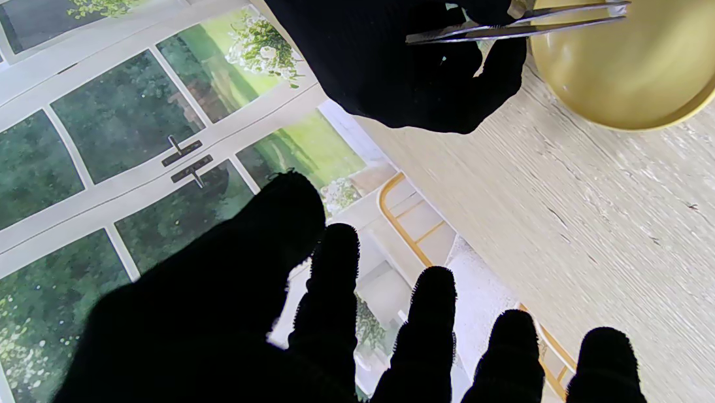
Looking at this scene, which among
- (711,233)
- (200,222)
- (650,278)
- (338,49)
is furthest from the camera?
(200,222)

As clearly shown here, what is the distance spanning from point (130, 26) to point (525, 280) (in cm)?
88.2

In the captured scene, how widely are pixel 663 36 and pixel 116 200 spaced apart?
0.765 metres

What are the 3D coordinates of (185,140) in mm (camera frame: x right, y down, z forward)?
(-325, -116, 685)

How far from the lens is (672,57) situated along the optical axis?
0.159m

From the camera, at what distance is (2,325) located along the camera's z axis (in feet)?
1.912

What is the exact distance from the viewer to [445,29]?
0.163 m

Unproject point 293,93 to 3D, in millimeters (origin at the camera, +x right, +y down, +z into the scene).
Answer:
(-128, -217, 719)

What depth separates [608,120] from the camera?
0.196 m

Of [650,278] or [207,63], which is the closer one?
[650,278]

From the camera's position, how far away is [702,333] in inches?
9.30

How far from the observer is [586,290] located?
0.312 m

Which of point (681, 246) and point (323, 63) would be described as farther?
point (681, 246)

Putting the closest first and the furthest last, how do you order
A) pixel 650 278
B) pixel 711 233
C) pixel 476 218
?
1. pixel 711 233
2. pixel 650 278
3. pixel 476 218

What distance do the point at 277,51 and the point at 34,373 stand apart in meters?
0.689

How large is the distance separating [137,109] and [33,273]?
0.333 m

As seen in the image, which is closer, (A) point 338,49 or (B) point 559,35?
(A) point 338,49

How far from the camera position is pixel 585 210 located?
25.9cm

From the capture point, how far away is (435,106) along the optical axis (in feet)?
0.559

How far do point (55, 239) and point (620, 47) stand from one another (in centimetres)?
81.4

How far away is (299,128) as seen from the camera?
692 mm

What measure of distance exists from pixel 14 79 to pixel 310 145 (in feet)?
1.960

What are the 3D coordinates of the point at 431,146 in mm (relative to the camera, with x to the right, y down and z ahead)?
(81, -59, 383)
